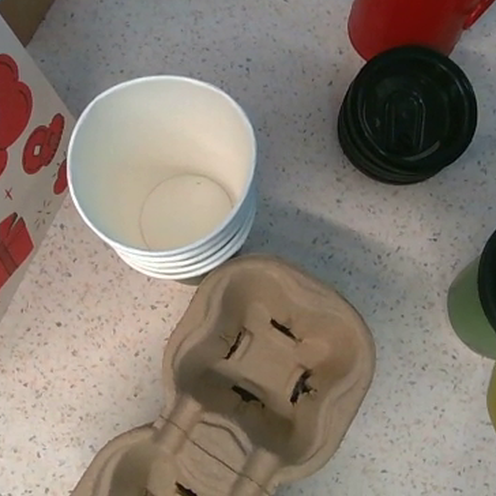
(1) Looking at the gripper, is the brown pulp cup carrier at (270,360) off to its left or its right?
(A) right
(B) left
Solution: (A) right
(2) Checking: how far is the brown pulp cup carrier at (270,360) from my camera right now?
(A) 71.8 cm
(B) 32.7 cm
Solution: (B) 32.7 cm
(3) How far forward of the tool tip is the black lid at (409,108), along the tool axis?
(A) 51.8 cm
(B) 29.0 cm
(C) 92.5 cm
(D) 16.2 cm
Solution: (B) 29.0 cm
(4) How far must I translate sideways so my jaws align with the black lid at (409,108)?
(A) left: 13.3 cm
(B) right: 13.3 cm
Solution: (B) right: 13.3 cm
